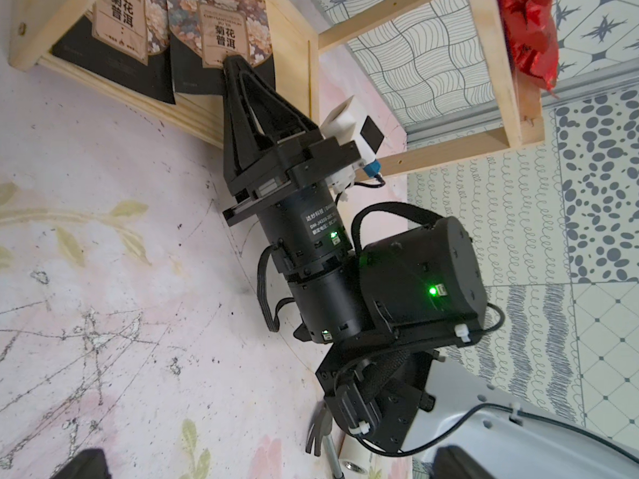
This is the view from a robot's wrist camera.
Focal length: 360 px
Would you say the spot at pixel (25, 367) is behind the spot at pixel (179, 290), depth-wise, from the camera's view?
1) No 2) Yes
1
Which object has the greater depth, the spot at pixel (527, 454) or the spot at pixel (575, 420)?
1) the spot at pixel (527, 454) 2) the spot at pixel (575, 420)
2
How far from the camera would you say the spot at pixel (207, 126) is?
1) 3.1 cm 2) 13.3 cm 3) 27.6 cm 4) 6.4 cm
3
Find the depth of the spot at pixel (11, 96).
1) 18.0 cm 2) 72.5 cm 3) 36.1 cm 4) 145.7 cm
1
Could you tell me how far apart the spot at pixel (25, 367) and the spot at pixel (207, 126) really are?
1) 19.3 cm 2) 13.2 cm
1
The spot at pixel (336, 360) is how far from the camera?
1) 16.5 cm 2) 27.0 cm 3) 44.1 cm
2
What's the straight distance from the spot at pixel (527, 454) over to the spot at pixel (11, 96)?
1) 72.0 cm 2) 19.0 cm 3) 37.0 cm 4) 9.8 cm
3
